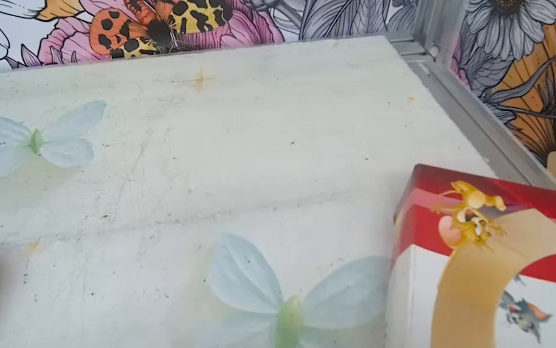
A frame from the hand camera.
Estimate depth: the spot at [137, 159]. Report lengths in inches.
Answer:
12.0
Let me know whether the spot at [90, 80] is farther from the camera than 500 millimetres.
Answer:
No.
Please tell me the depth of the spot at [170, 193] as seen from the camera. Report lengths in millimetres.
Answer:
279
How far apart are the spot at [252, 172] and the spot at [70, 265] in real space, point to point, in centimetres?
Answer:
12.9
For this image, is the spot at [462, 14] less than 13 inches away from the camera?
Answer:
No.
